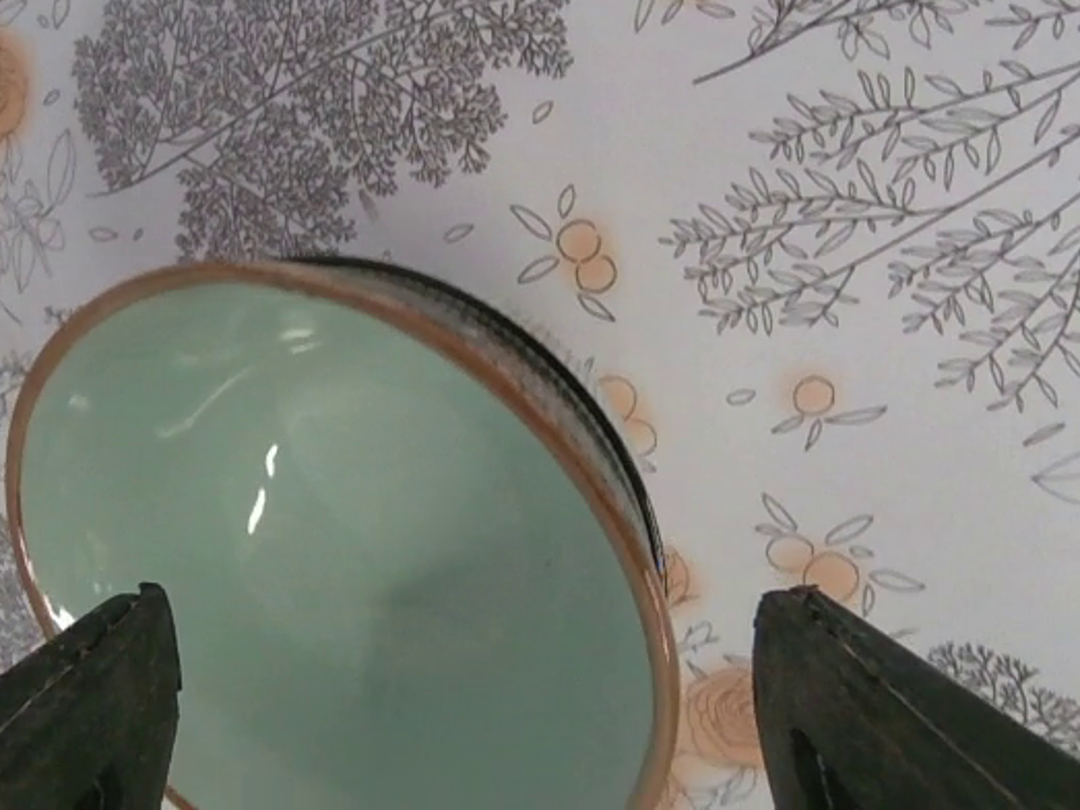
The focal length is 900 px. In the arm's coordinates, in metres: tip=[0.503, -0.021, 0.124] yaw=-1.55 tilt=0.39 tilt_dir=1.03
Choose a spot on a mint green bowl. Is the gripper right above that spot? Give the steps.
Mint green bowl: at (331, 542)
Spot straight below the gripper: (629, 355)
Error right in the image ≈ -0.055 m
Error up in the image ≈ -0.035 m
Image right, in the arm's axes = (cos(yaw), sin(yaw)) = (cos(-1.55), sin(-1.55)) = (0.021, -1.000)
Image up, in the arm's axes = (-sin(yaw), cos(yaw)) = (1.000, 0.021)
Move = error right · image right + error up · image up = -0.055 · (0.021, -1.000) + (-0.035) · (1.000, 0.021) = (-0.036, 0.054) m
Target = tip + move = (0.503, -0.021) + (-0.036, 0.054) = (0.467, 0.033) m
Length of the move = √((-0.036)² + 0.054²) = 0.065 m
Lined up (within 0.02 m)? 0.065 ≥ 0.02, so no
